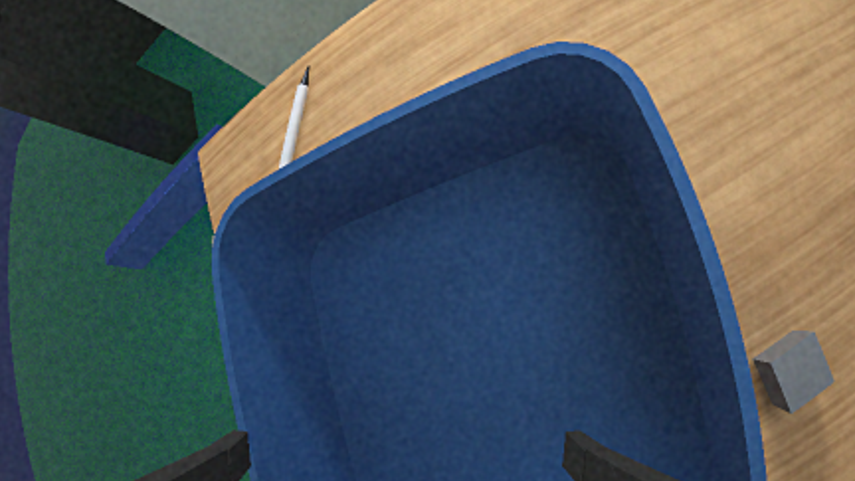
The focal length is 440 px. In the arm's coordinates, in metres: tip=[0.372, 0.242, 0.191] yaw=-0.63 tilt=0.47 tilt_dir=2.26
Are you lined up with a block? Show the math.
Block: at (794, 371)
Where the gripper would land: (495, 400)
Error right in the picture ≈ 0.153 m
Error up in the picture ≈ 0.015 m
Picture right, in the arm's axes = (cos(yaw), sin(yaw)) = (cos(-0.63), sin(-0.63)) = (0.808, -0.589)
Picture up, in the arm's axes = (-sin(yaw), cos(yaw)) = (0.589, 0.808)
Move = error right × picture right + error up × picture up = 0.153 × (0.808, -0.589) + 0.015 × (0.589, 0.808) = (0.132, -0.078) m
Goal = tip + move = (0.372, 0.242) + (0.132, -0.078) = (0.504, 0.164) m
Distance to move = √(0.132² + (-0.078)²) = 0.153 m
Lined up (within 0.02 m)? 0.153 ≥ 0.02, so no
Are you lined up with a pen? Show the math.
Pen: at (295, 121)
Where the gripper would land: (495, 400)
Error right in the picture ≈ -0.146 m
Error up in the picture ≈ 0.192 m
Picture right, in the arm's axes = (cos(yaw), sin(yaw)) = (cos(-0.63), sin(-0.63)) = (0.808, -0.589)
Picture up, in the arm's axes = (-sin(yaw), cos(yaw)) = (0.589, 0.808)
Move = error right × picture right + error up × picture up = -0.146 × (0.808, -0.589) + 0.192 × (0.589, 0.808) = (-0.005, 0.241) m
Goal = tip + move = (0.372, 0.242) + (-0.005, 0.241) = (0.367, 0.483) m
Distance to move = √((-0.005)² + 0.241²) = 0.241 m
Lined up (within 0.02 m)? 0.241 ≥ 0.02, so no
